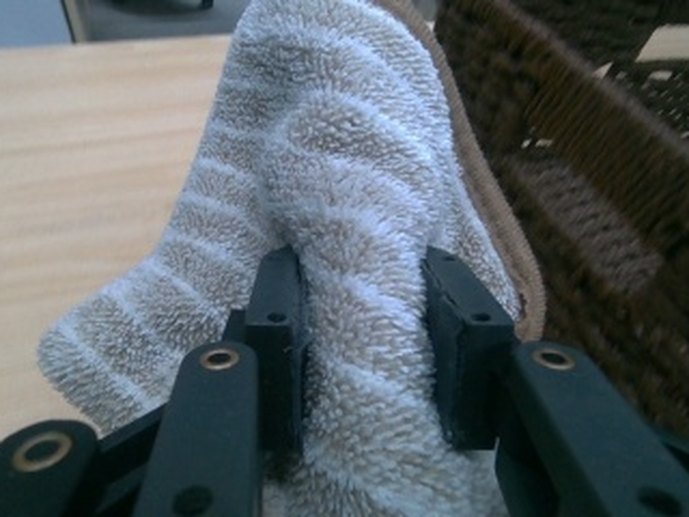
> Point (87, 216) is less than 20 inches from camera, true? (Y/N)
Y.
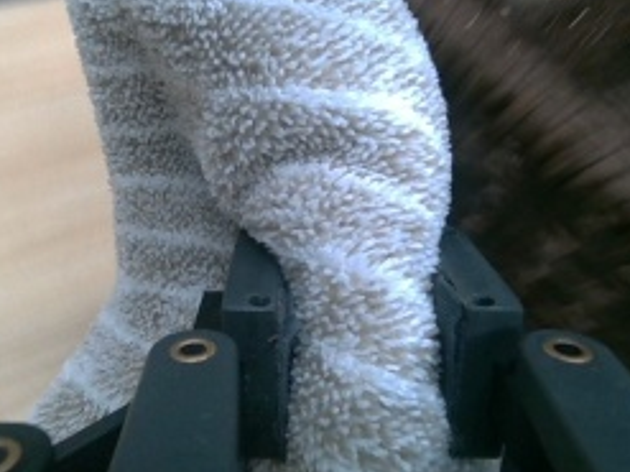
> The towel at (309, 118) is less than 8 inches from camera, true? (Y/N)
Y.
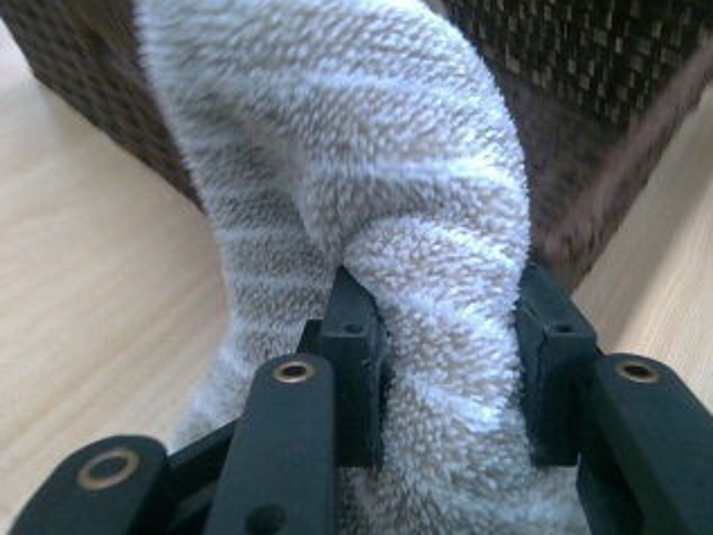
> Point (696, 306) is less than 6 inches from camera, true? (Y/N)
N.
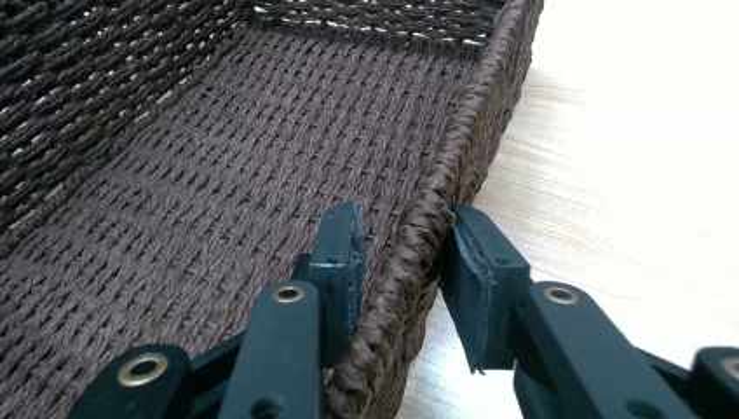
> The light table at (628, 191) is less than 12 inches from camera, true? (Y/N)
Y.
